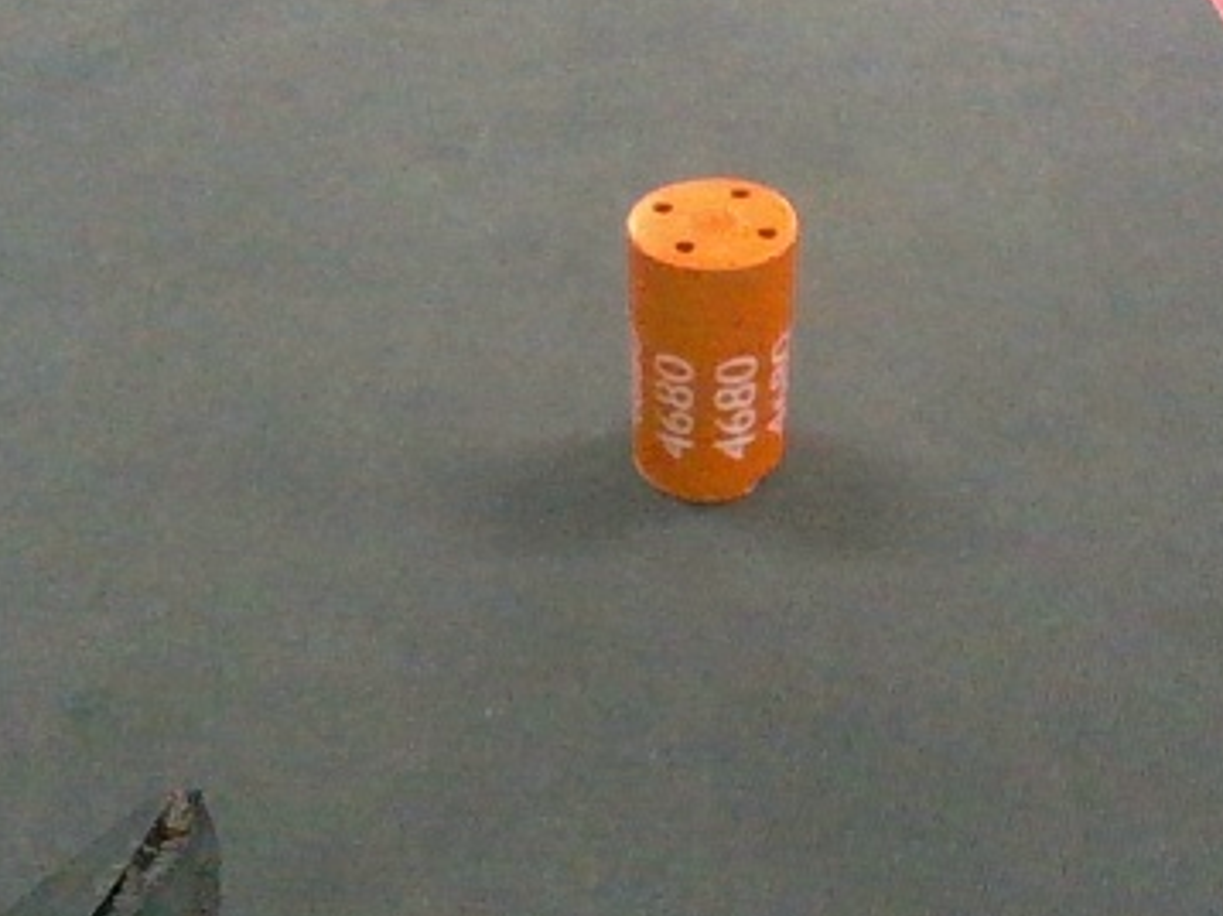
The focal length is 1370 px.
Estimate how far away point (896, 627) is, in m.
0.36
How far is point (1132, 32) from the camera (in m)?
0.65
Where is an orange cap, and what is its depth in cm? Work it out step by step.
Position in the image: (708, 237)
Edges: (713, 179), (713, 500)
Span in pixels = 500 - 179 = 321 px
Actual span: about 8.8 cm
Depth = focal length * actual span / span in pixels = 1370 * 8.8 / 321 = 37.6 cm
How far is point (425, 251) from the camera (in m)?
0.50
